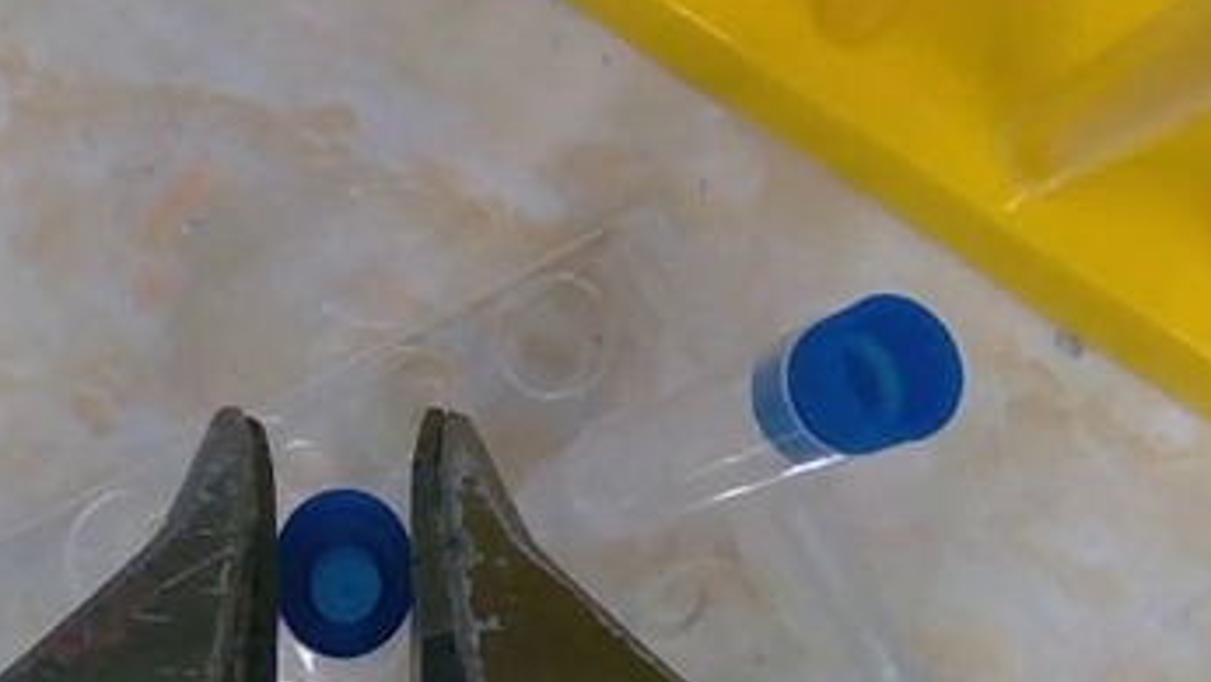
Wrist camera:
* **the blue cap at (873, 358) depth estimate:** 12.8 centimeters
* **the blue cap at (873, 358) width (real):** 1.5 centimeters
